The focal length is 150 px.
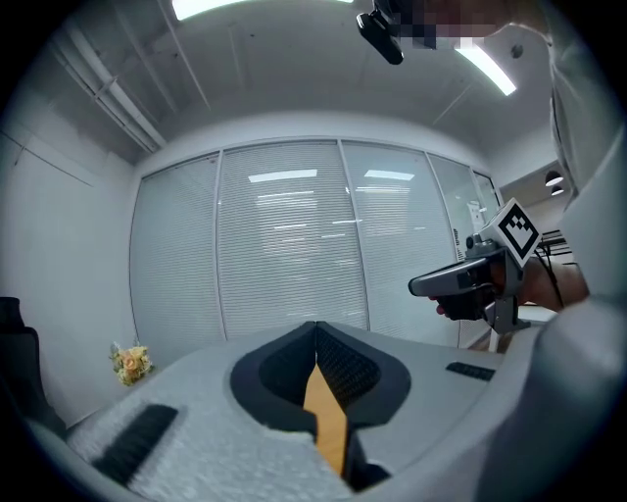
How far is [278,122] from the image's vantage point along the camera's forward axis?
1178 millimetres

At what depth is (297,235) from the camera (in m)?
1.07

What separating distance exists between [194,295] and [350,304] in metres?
1.19

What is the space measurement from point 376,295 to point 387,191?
897mm

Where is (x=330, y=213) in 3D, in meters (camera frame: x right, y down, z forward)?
(0.128, -0.284, 1.118)

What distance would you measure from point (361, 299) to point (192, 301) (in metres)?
1.30

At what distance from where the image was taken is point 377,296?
3.463 ft

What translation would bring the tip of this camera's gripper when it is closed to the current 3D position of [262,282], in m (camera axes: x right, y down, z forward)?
(-0.379, 0.182, 0.899)

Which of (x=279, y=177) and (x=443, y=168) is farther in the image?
(x=443, y=168)

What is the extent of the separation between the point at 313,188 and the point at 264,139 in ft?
2.23

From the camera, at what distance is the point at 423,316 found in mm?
1071

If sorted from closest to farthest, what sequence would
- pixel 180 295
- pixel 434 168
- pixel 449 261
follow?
pixel 180 295 < pixel 449 261 < pixel 434 168

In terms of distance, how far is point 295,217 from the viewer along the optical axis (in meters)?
1.09

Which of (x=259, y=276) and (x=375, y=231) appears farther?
(x=375, y=231)

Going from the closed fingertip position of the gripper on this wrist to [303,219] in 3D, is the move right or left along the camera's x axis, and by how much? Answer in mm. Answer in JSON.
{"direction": "left", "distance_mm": 90}

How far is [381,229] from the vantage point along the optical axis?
3.713ft

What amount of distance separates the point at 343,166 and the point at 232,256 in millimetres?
1175

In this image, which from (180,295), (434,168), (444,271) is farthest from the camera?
(434,168)

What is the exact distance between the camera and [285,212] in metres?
1.09

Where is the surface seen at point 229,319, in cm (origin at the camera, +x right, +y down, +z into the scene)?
(-62.2, 51.1, 94.8)

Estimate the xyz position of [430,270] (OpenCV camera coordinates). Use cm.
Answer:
(105.4, 18.3, 113.2)

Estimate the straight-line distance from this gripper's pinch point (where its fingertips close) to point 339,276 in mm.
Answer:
976

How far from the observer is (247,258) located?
3.350 feet

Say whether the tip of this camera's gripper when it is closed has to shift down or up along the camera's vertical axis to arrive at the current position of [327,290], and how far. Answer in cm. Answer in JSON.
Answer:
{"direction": "down", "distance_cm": 24.0}

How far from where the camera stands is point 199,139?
42.74 inches

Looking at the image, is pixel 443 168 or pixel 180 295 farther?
pixel 443 168

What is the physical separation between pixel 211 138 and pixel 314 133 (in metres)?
1.05
